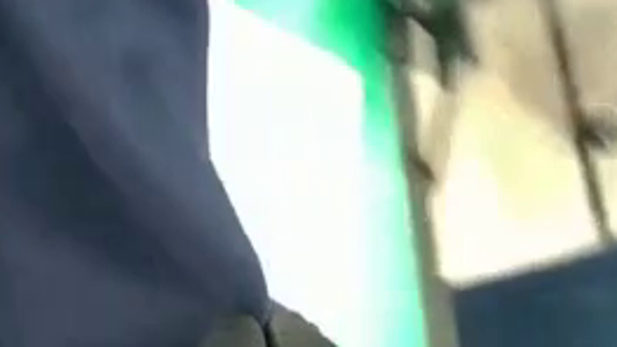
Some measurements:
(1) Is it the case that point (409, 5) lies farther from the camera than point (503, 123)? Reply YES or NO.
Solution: NO
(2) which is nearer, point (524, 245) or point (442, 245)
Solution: Point (442, 245)
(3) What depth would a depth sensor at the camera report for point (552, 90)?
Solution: About 230 cm
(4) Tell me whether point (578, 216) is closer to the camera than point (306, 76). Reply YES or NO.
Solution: NO
